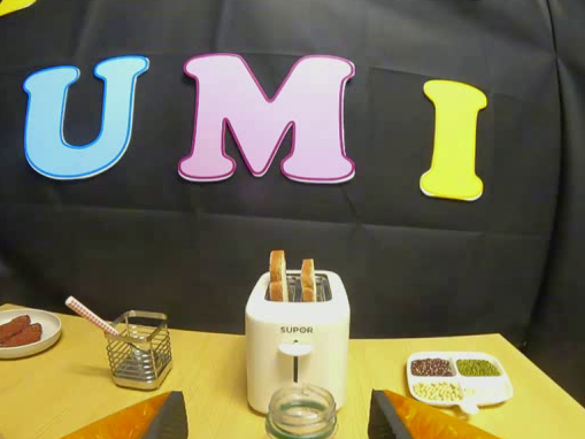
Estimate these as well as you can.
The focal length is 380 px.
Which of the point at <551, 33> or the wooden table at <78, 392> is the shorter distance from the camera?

The wooden table at <78, 392>.

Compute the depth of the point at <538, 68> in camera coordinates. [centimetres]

71.8 cm.

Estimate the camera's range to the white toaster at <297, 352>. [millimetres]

393 mm.

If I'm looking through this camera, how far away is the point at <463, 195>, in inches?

29.3 in.

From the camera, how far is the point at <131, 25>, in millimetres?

706 mm.

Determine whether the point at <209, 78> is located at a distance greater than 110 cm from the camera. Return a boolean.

False

